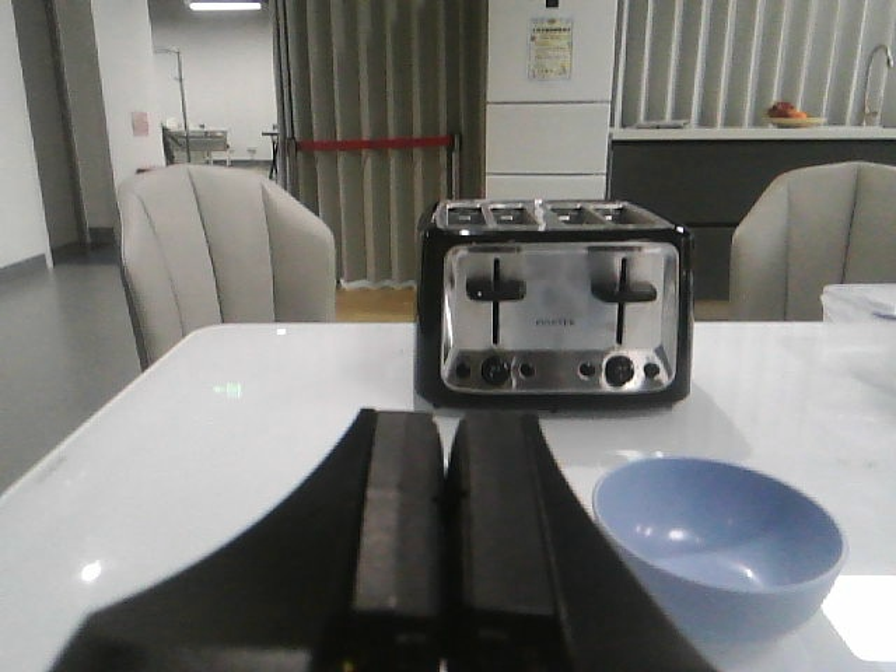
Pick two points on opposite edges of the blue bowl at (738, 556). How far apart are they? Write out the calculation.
Real size ≈ 13.0 cm
Edge pixels: (663, 458), (795, 625)
Size in pixels = √((795 − 663)² + (625 − 458)²) = 213 px
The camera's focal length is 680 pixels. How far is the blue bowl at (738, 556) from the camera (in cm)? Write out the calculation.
Depth = focal length × real size / size in pixels = 680 × 13.0 / 213 = 41.5 cm
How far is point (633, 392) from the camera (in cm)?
63.5
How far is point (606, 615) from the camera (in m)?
0.071
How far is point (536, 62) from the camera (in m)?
3.033
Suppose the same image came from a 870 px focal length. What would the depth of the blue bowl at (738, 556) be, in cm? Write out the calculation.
Depth = focal length × real size / size in pixels = 870 × 13.0 / 213 = 53.1 cm
